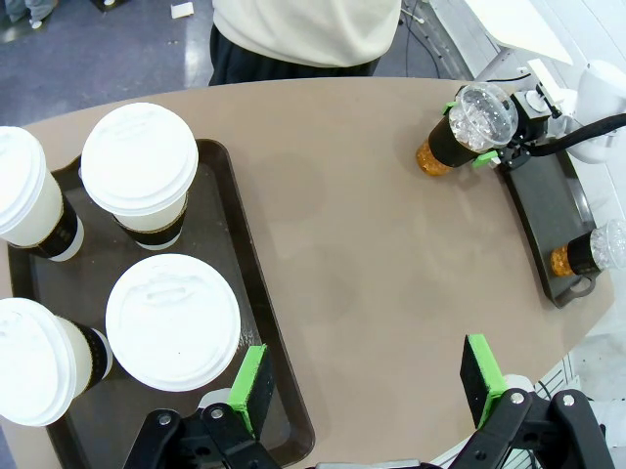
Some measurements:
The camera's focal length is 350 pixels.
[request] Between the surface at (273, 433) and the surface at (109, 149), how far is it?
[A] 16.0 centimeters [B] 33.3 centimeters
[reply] B
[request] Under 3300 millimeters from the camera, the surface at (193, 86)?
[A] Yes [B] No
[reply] A
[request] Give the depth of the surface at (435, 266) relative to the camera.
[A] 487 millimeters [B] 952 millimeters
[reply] A
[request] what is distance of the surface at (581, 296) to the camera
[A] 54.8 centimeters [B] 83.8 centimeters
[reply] A
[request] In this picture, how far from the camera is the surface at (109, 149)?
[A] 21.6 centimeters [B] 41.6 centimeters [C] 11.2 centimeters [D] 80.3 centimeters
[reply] A
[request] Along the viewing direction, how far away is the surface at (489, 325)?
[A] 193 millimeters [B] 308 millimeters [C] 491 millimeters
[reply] C
